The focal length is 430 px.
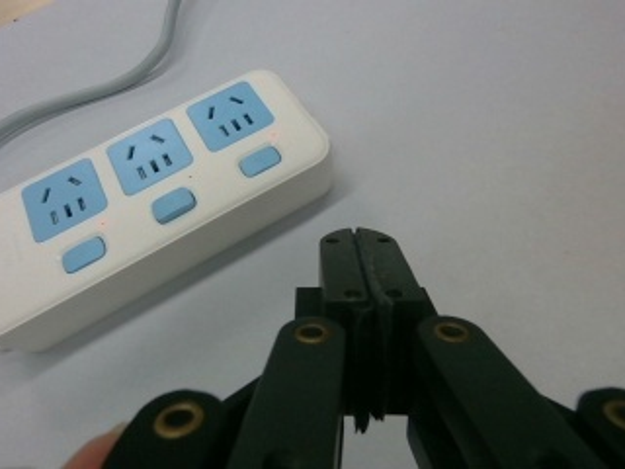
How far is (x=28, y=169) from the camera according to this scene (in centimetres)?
24.5

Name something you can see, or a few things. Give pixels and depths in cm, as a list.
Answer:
- power strip [141,206]: 18.7 cm

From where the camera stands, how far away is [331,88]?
0.250 metres

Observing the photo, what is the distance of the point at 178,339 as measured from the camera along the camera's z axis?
190 mm

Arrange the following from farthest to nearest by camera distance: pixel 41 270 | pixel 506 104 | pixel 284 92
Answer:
pixel 506 104, pixel 284 92, pixel 41 270

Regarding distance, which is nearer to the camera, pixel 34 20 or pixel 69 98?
pixel 69 98

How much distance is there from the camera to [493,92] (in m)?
0.237

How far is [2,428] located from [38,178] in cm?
11.1

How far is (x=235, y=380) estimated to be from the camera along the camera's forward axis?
179mm

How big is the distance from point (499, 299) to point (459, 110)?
0.360 ft

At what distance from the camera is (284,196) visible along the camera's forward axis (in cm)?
19.5

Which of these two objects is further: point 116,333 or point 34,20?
point 34,20

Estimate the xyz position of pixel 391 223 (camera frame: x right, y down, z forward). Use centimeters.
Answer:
(3.8, -0.5, 20.5)

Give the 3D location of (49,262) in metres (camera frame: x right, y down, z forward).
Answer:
(-0.111, 0.012, 0.180)

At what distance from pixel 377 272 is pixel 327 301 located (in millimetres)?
15

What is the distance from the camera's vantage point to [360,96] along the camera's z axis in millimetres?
245

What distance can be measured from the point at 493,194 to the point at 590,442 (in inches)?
6.63

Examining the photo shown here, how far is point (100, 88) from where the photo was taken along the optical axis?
0.263 metres
